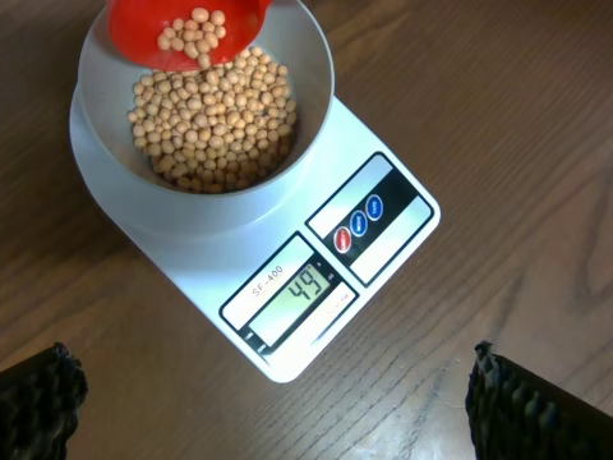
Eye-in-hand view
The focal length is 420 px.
Query: Can you see whether the scoop located at [187, 26] or the white scale located at [386, 261] is farther from the camera?
a. the white scale
b. the scoop
Result: a
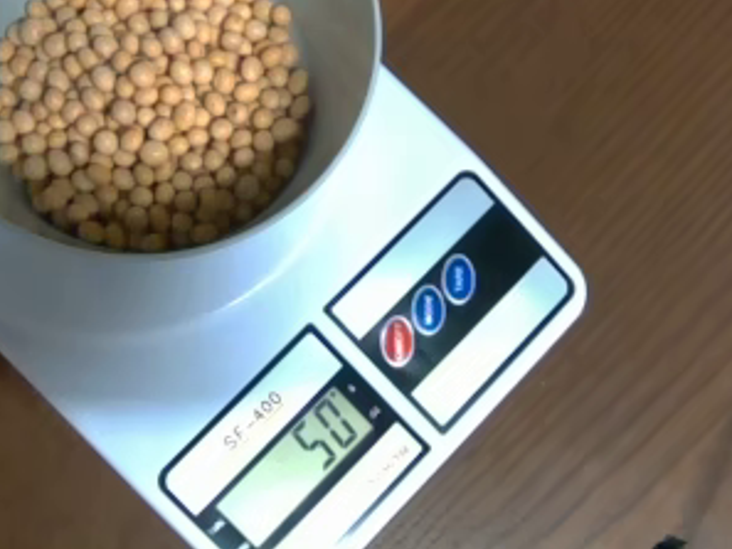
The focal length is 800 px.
Query: Can you see whether the scale located at [516, 284] or the point at [715, 163] is farther from the camera?
a. the point at [715, 163]
b. the scale located at [516, 284]
Result: a
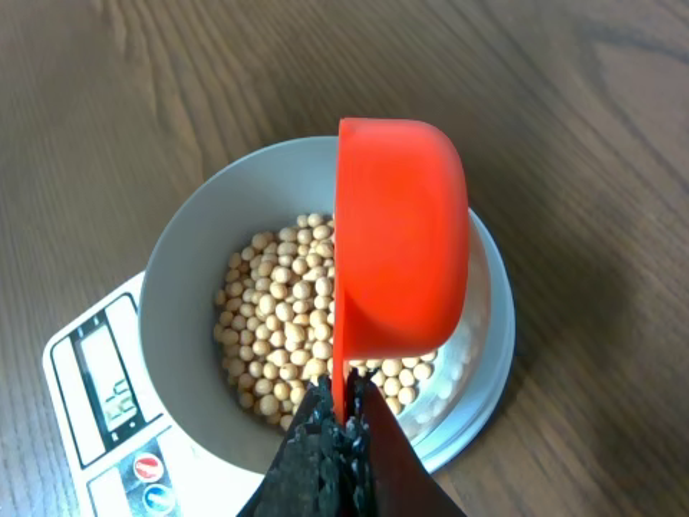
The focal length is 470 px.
Query: Can you see whether the red scoop located at [404, 236] or the point at [32, 480] is farther from the camera?
a. the point at [32, 480]
b. the red scoop located at [404, 236]
Result: a
